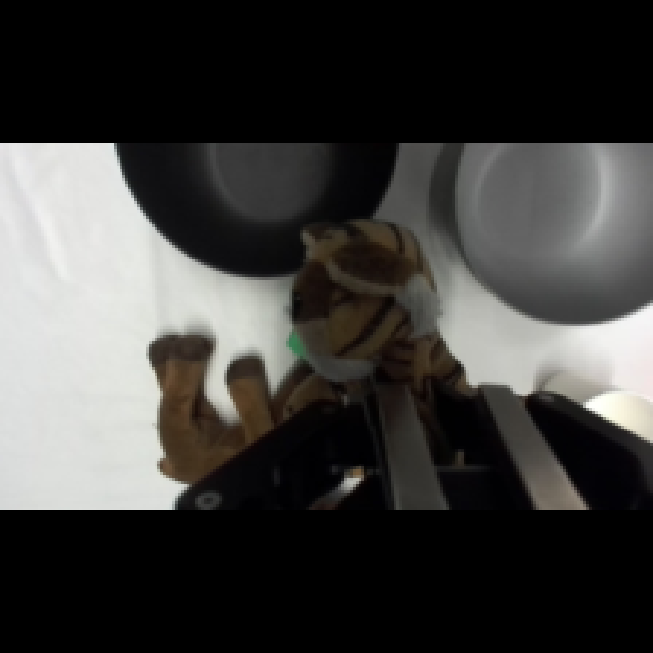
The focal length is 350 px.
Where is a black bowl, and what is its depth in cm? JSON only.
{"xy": [231, 208], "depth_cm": 27.7}
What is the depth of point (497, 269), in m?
0.280
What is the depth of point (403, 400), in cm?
10.8
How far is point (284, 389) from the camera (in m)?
0.305
